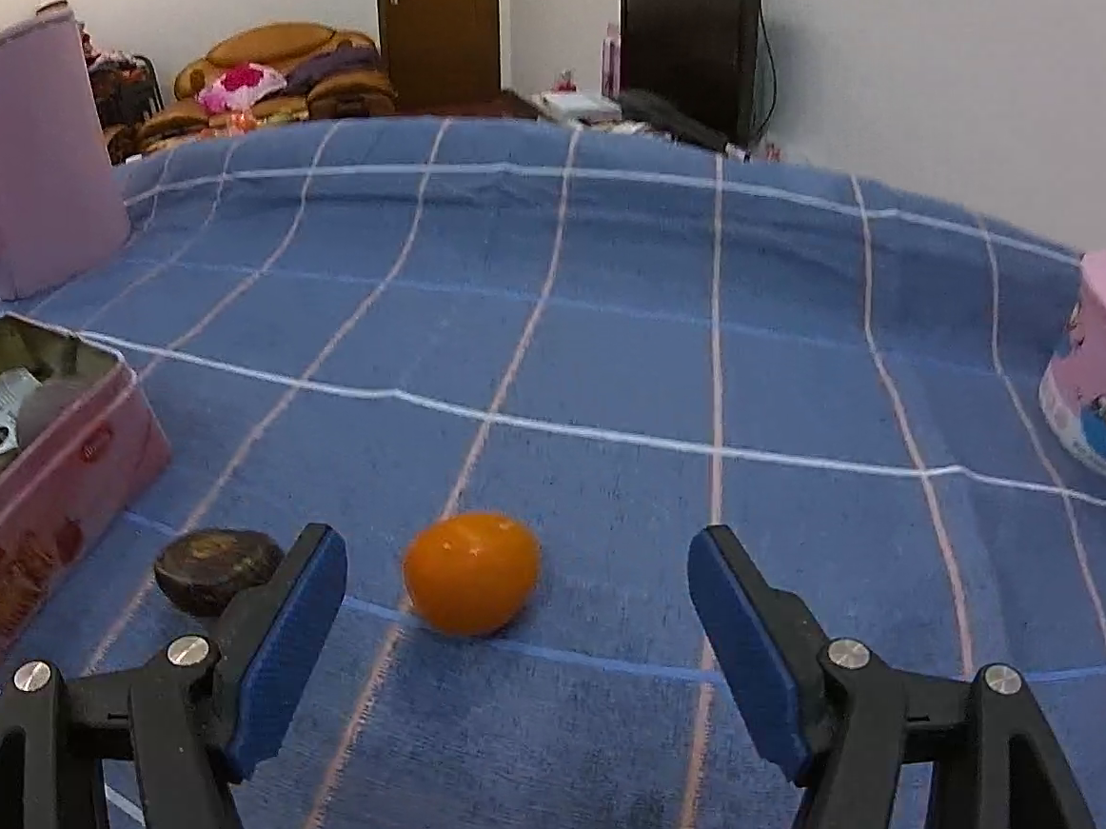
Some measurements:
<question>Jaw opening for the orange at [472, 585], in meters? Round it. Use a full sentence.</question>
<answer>The real-world width of the orange at [472, 585] is close to 0.04 m.</answer>
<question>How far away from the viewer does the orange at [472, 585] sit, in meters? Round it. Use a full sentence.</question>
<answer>The camera's distance to the orange at [472, 585] comes out to 0.14 m.</answer>
